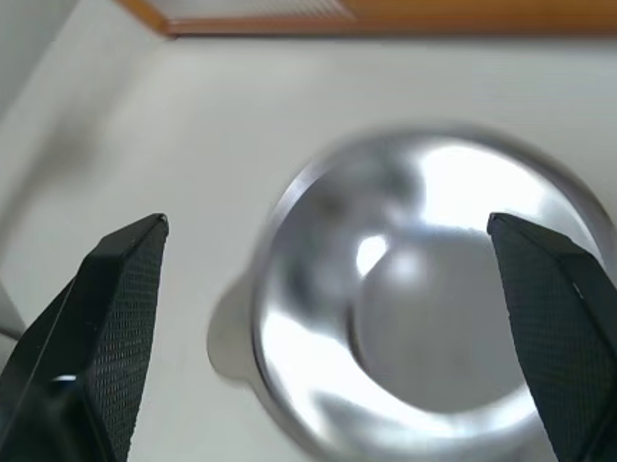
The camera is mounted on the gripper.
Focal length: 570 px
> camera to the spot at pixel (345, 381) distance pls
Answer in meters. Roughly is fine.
0.23
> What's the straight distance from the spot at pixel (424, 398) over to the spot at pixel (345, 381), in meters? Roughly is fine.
0.03
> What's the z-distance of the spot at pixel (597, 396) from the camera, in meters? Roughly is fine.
0.08
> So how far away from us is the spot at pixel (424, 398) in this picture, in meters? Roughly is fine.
0.21
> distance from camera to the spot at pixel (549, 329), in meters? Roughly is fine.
0.09
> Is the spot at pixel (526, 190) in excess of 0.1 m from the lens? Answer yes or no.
Yes
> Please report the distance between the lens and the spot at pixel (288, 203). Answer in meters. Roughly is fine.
0.23
